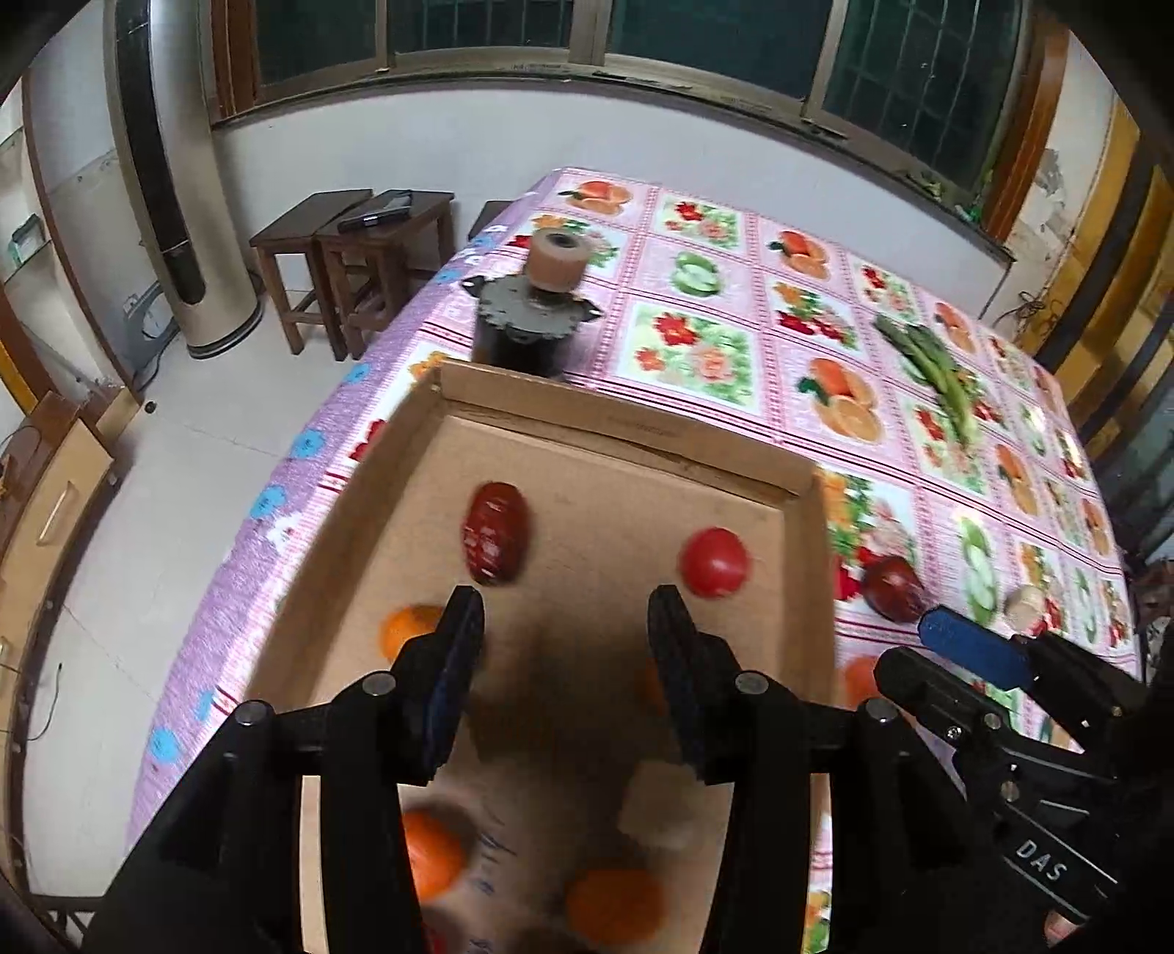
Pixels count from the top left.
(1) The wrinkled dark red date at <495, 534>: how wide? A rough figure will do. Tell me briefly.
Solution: I'd put it at 0.03 m.
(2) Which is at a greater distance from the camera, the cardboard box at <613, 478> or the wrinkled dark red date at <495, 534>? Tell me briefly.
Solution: My answer is the cardboard box.
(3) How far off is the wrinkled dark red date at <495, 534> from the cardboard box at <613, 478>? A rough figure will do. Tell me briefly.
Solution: About 0.08 m apart.
